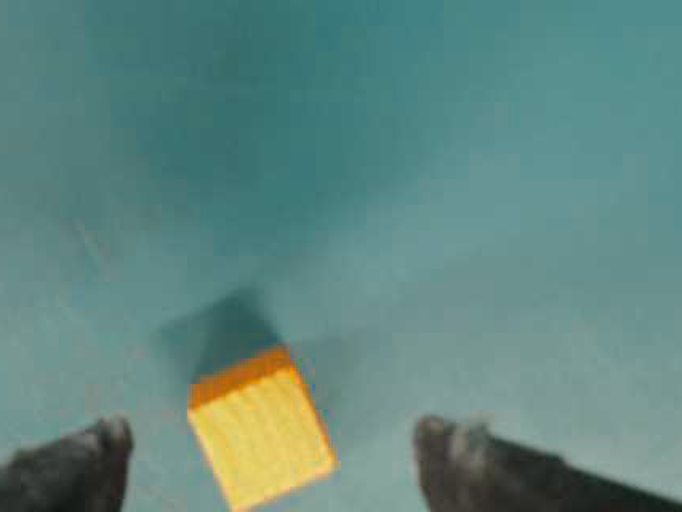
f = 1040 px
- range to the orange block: 22 cm
